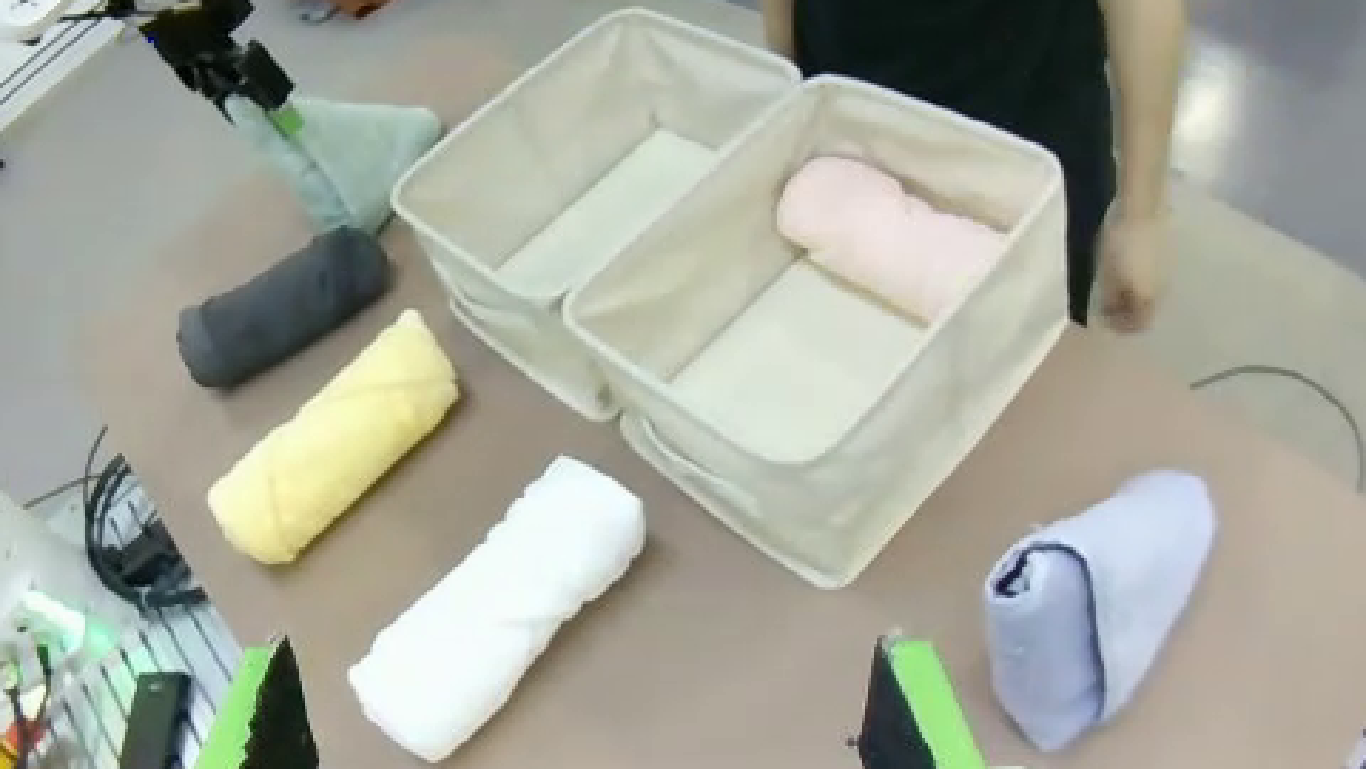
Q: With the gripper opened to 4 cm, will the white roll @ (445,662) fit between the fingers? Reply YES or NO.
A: NO
